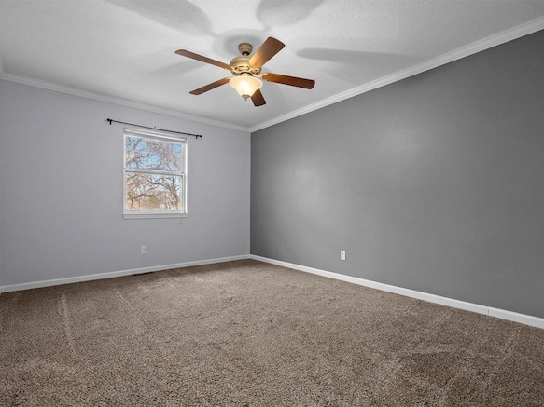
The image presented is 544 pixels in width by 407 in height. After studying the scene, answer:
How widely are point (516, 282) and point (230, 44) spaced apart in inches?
132

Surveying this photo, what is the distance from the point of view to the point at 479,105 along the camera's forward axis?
2.80m

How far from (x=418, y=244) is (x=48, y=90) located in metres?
4.81

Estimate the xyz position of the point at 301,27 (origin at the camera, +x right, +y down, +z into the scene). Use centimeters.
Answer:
(25, -150, 249)

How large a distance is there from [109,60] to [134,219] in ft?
7.14

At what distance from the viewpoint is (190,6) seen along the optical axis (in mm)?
2227

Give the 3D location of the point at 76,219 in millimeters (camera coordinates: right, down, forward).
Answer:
(-2570, 210, 3812)

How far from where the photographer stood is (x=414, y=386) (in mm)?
1618

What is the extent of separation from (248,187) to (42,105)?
3.28 meters

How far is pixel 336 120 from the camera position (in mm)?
4124

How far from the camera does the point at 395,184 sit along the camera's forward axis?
3.46m

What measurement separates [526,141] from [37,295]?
5.08 meters

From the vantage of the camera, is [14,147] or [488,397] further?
[14,147]

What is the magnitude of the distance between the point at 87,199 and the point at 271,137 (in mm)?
3007

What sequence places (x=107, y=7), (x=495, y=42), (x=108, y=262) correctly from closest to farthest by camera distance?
(x=107, y=7) → (x=495, y=42) → (x=108, y=262)

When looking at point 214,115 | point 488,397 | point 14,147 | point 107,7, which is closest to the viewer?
point 488,397

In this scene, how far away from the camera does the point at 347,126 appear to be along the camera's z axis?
398 centimetres

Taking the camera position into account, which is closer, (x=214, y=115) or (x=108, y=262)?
(x=108, y=262)

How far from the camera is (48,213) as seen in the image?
3614mm

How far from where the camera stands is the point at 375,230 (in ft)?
12.0

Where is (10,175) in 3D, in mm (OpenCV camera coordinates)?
(-3061, -327, 3380)

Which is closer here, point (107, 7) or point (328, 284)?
point (107, 7)

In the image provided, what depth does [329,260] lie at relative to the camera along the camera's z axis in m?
4.17
